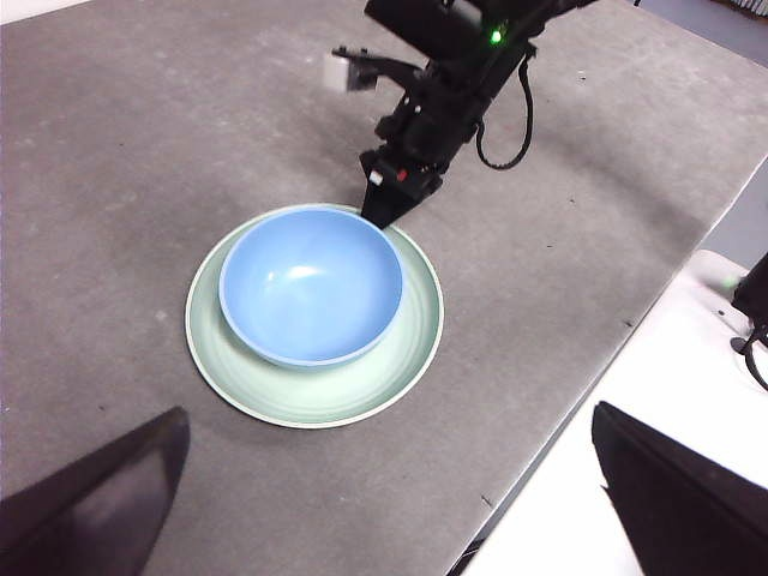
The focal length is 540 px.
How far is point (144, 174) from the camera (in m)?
0.537
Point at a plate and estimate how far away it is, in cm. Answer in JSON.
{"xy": [407, 360], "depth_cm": 43.9}
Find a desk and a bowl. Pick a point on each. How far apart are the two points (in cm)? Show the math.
Desk: at (120, 143), depth ≈ 55.9 cm
Bowl: at (310, 282), depth ≈ 47.2 cm
Offset across the image ≈ 25.1 cm
Depth offset = 55.9 − 47.2 = 8.7 cm
Straight-line distance = √(offset across the image² + depth offset²) = √(25.1² + 8.7²) = 26.6 cm
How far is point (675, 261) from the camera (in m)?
0.556
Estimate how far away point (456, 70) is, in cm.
38.9
